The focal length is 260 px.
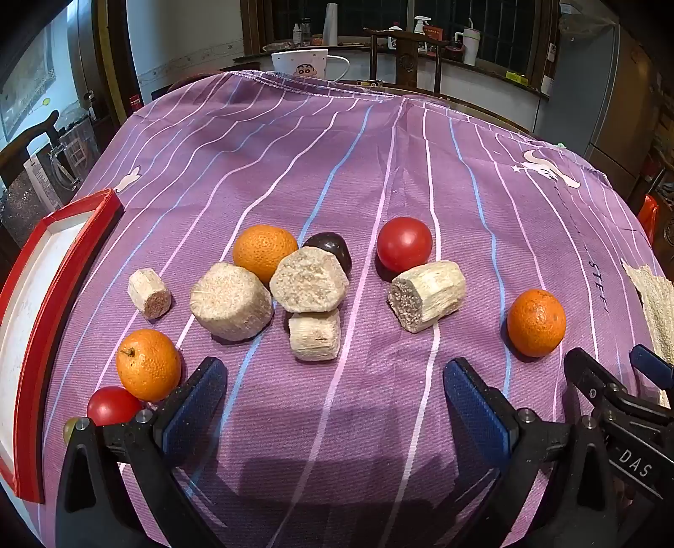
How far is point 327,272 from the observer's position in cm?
10.0

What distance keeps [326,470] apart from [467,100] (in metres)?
1.706

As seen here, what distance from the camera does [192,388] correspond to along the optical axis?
80 millimetres

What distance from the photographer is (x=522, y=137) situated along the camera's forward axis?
1.122 feet

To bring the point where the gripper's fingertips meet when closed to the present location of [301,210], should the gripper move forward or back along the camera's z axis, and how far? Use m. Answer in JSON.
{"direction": "forward", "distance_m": 0.045}

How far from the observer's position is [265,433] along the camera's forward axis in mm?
94

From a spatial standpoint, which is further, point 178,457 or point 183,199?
point 183,199

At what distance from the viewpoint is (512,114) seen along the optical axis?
1.079 metres

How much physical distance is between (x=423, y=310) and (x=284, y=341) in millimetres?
66

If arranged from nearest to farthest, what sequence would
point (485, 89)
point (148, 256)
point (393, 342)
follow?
point (393, 342)
point (148, 256)
point (485, 89)

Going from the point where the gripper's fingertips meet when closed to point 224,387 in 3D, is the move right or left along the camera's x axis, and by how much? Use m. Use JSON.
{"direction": "left", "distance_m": 0.051}

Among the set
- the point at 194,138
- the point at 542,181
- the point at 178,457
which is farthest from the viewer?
the point at 194,138

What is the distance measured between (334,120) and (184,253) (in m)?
0.257

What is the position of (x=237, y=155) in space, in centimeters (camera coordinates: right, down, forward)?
(-10.2, -13.4, 23.3)

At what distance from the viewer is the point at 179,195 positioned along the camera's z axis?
198mm

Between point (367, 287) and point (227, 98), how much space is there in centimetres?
43.4

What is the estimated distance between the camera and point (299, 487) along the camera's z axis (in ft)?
0.263

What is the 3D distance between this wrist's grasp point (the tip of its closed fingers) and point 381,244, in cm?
6.0

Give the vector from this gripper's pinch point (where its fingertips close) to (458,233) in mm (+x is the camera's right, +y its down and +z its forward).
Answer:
(86, -70, 33)

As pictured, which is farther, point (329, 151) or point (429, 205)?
point (329, 151)

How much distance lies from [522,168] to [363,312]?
0.289 meters

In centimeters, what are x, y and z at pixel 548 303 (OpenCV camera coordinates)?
(10.8, 1.0, 9.9)

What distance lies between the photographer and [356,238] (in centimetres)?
16.0

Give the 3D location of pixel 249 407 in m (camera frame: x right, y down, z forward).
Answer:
(-0.038, 0.055, 0.101)

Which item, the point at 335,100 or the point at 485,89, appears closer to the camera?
the point at 335,100

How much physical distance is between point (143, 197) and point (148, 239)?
3.42 inches

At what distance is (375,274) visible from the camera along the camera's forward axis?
0.143 meters
